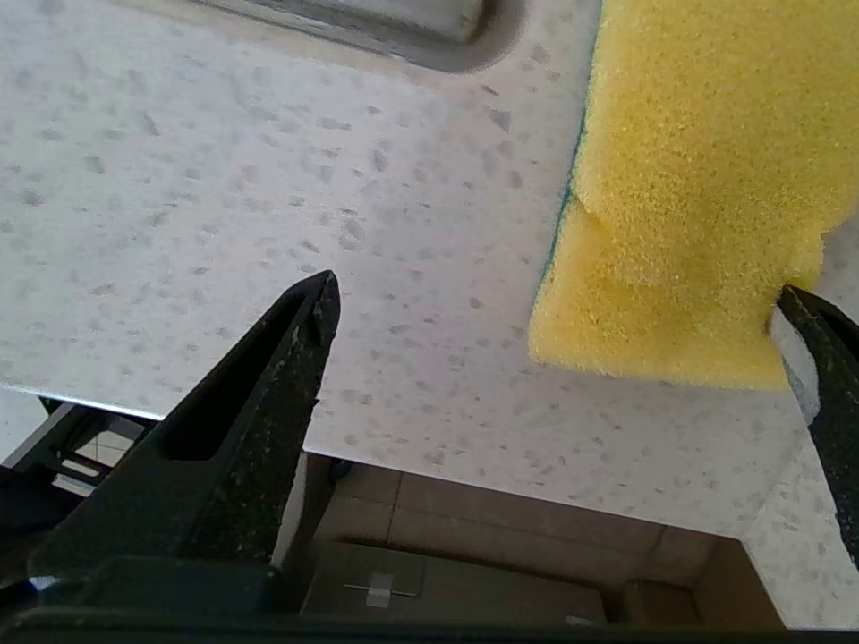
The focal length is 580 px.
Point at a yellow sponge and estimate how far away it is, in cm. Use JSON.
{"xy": [754, 92], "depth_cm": 11.3}
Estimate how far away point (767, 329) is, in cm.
13.1
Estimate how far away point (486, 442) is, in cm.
16.1
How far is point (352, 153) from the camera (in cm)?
13.1
